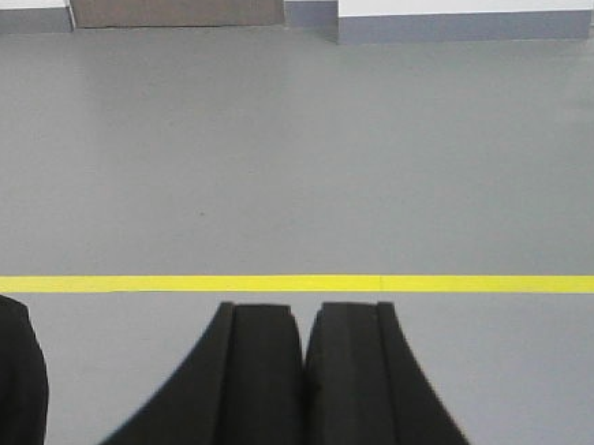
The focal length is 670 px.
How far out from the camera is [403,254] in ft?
4.974

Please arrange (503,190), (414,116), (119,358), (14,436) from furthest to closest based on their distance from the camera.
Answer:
(414,116) > (503,190) > (119,358) > (14,436)

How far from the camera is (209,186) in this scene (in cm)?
179.3

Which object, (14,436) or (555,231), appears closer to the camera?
(14,436)

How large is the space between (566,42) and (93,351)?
78.04 inches

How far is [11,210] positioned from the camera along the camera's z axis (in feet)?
5.762

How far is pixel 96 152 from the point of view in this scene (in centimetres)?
198.8

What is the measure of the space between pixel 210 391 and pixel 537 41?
2.625 metres

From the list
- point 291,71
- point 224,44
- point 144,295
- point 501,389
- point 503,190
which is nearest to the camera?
point 501,389

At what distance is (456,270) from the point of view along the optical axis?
1.461 m

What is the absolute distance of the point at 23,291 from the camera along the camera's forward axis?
4.887 ft

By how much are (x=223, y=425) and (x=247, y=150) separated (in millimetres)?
1857

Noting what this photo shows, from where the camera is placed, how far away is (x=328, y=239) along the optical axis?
1575 mm

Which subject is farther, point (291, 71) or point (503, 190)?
point (291, 71)

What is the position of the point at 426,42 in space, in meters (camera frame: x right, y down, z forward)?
(0.494, -0.684, 2.527)

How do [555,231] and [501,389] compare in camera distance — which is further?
[555,231]

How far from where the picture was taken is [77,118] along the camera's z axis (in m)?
2.179

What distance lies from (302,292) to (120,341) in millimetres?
375

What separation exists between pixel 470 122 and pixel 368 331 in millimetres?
1971

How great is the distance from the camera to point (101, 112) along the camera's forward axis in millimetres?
2196

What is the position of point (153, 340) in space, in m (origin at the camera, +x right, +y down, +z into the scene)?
(-0.279, 0.230, 1.346)

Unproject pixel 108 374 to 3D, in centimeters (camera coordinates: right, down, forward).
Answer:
(-34.7, 28.0, 128.3)

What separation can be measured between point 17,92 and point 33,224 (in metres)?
0.877
